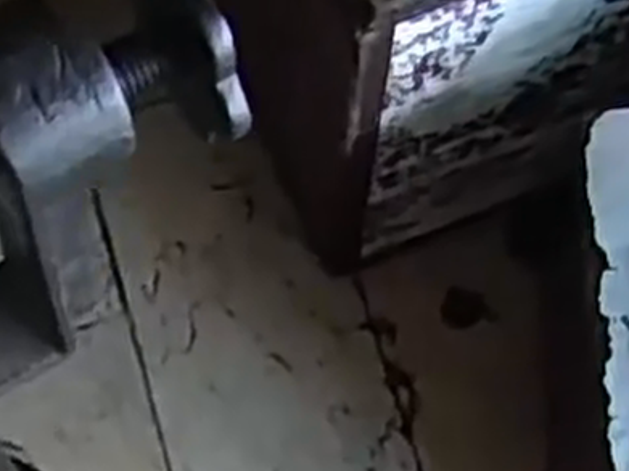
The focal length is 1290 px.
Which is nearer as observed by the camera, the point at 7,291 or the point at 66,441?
the point at 7,291

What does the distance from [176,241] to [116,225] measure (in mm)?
41

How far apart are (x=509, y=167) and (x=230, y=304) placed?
0.20 m

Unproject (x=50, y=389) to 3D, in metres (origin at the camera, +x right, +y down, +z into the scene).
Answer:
(-0.168, 0.098, 0.807)

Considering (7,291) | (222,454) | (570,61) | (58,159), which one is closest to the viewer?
(58,159)

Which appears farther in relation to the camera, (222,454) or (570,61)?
(222,454)

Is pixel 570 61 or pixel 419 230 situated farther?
pixel 419 230

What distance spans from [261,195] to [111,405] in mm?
173

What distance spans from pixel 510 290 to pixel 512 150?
103 millimetres

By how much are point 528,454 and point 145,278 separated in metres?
0.27

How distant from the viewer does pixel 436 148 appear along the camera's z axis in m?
0.73

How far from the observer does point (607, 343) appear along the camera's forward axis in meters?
0.57

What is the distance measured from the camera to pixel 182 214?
2.776 ft

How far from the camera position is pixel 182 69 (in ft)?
1.17

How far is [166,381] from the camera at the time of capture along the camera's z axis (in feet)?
2.64

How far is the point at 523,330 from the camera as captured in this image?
2.672ft

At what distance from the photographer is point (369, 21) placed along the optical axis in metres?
0.58

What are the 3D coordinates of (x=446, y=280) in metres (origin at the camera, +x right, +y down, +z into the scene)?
(0.085, 0.029, 0.833)

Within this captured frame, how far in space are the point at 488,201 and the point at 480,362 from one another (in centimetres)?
10.1

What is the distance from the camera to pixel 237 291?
83.3cm

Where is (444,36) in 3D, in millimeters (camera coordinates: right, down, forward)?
(61, -94, 620)

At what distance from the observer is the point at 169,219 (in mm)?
845

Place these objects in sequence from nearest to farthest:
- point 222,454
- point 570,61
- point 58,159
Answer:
point 58,159 → point 570,61 → point 222,454
